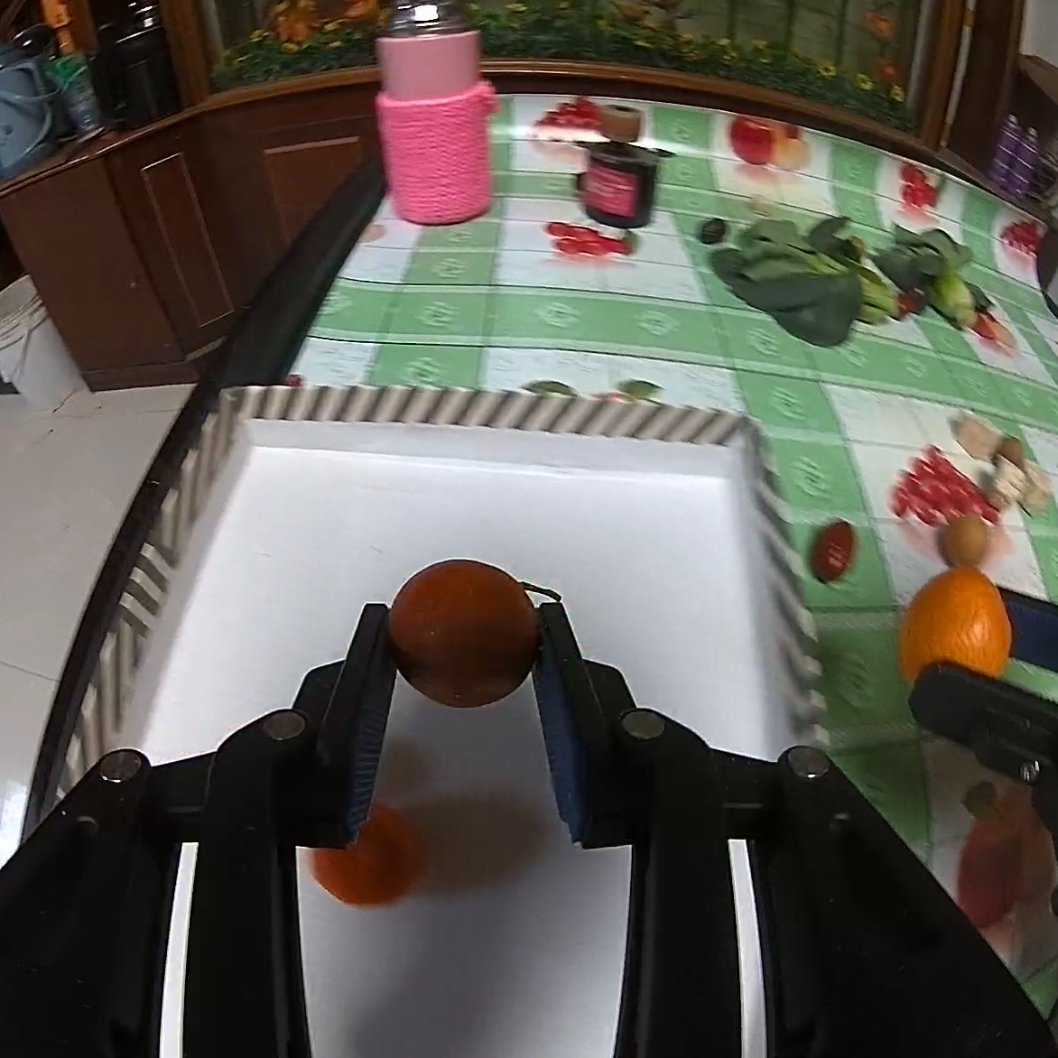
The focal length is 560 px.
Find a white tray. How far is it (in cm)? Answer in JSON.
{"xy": [488, 478], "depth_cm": 23.1}
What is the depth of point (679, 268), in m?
0.338
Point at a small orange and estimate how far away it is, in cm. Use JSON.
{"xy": [368, 865], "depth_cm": 12.3}
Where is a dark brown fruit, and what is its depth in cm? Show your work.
Position in the image: (461, 634)
Endpoints: (389, 633), (535, 633)
Size in the image = 535 - 389 = 146 px
Real size ≈ 2.8 cm
Distance = focal length · real size / size in the image = 560 · 2.8 / 146 = 10.7 cm
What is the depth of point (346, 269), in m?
0.344
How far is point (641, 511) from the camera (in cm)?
21.7
